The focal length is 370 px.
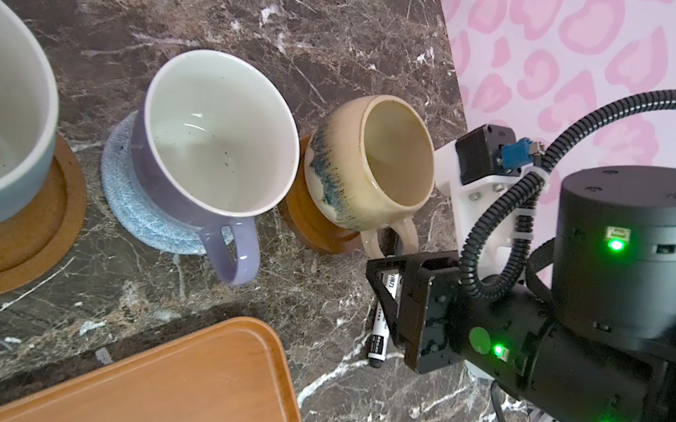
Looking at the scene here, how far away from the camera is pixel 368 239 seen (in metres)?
0.384

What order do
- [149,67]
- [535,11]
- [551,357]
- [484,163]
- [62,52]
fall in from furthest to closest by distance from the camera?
[535,11] > [149,67] > [62,52] > [484,163] > [551,357]

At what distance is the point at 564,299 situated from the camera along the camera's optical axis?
6.30 inches

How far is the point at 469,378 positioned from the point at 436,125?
0.307 meters

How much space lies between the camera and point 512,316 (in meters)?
0.200

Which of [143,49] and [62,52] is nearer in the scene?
[62,52]

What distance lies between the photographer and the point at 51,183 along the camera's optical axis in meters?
0.233

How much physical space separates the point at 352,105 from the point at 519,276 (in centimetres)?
16.4

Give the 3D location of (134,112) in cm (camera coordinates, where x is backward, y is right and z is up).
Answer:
(-27.2, -13.9, 6.2)

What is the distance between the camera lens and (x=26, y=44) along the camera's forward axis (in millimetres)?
154

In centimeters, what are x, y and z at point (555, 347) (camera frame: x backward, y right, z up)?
(-17.7, 11.0, -6.5)

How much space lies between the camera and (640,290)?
0.136m

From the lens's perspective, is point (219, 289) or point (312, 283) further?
point (312, 283)

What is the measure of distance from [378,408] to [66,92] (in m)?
0.346

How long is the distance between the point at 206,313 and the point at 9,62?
0.174m

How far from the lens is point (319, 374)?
0.322 m

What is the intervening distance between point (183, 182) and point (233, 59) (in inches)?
3.74

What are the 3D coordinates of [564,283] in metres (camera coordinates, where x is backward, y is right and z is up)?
(-0.159, 0.101, -0.031)

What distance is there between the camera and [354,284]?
36.4cm

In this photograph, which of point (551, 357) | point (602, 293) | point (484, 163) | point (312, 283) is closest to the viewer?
point (602, 293)

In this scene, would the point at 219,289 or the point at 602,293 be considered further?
the point at 219,289

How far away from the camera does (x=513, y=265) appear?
21.1 centimetres
